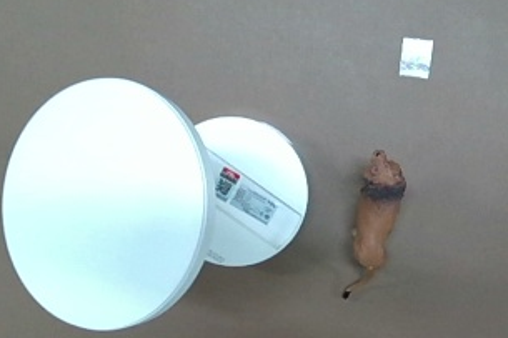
1. From the camera's view, compared with the stand located at (112, 202), is the lion right or left?
right
2. Would a robot that picked up the stand located at (112, 202) and carried it to the lion need to move it farther from the camera or closer to the camera?
farther
3. Is the stand located at (112, 202) too wide for a parallel gripper with a 3 in stroke? Write 1 for yes and 0 for no.
1
